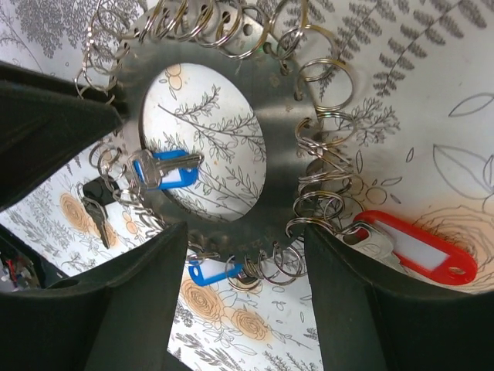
Q1. Does nudging the blue tag @ (179, 178) on its left side, as the camera sees it, move it closer or farther, relative to the red-tagged key @ (434, 258)? Answer in JSON.
A1. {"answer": "closer"}

Q2. Counting sideways only, which of the blue tag @ (179, 178) or the red-tagged key @ (434, 258) sits farther from the left side of the frame? Answer in JSON.
A2. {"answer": "the red-tagged key"}

